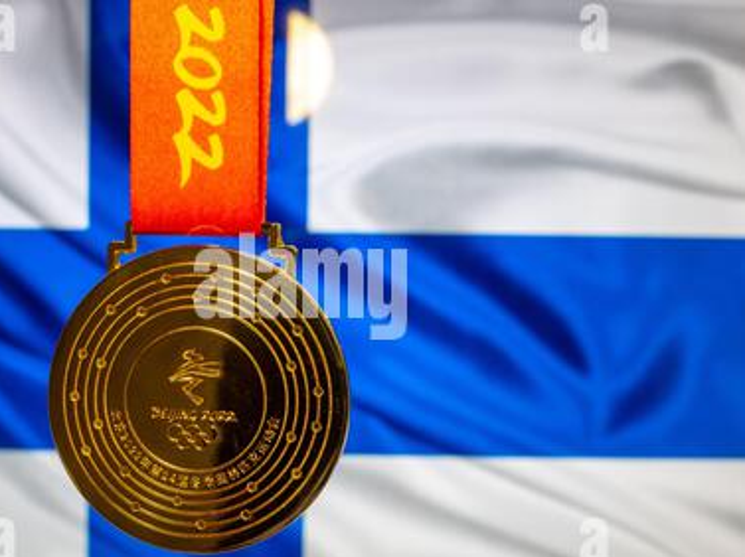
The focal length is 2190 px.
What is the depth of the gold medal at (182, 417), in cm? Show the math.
Endpoints: (199, 246), (199, 552)
Physical size ≈ 8.5 cm
Size in the image = 552 - 246 = 306 px
Depth = focal length × physical size / size in the image = 2190 × 8.5 / 306 = 60.8 cm
